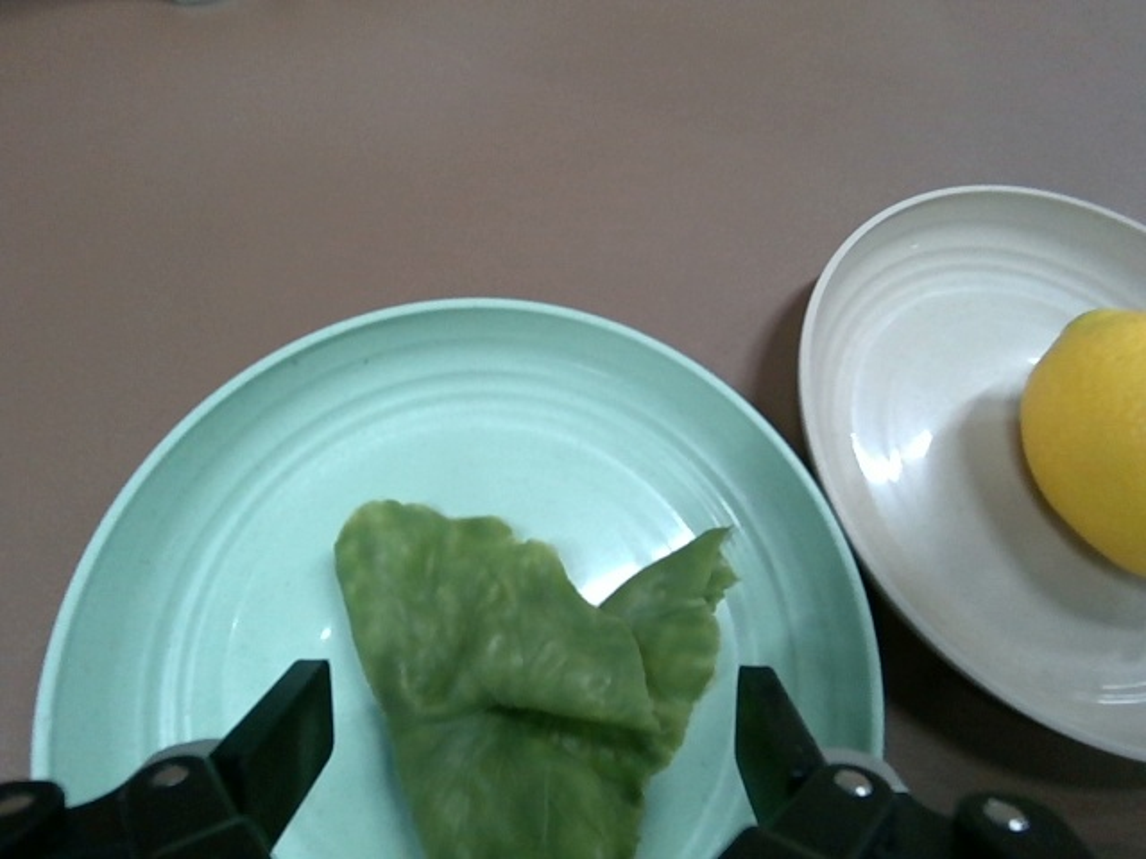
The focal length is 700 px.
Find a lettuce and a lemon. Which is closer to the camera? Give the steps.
Lettuce: at (534, 705), depth ≈ 16.3 cm
Lemon: at (1084, 394), depth ≈ 20.9 cm
Depths: 16.3 < 20.9
Closer to the camera: lettuce
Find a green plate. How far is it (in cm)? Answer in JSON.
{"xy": [547, 419], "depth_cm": 21.5}
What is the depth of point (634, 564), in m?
0.201
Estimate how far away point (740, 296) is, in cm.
25.6
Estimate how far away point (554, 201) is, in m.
0.261
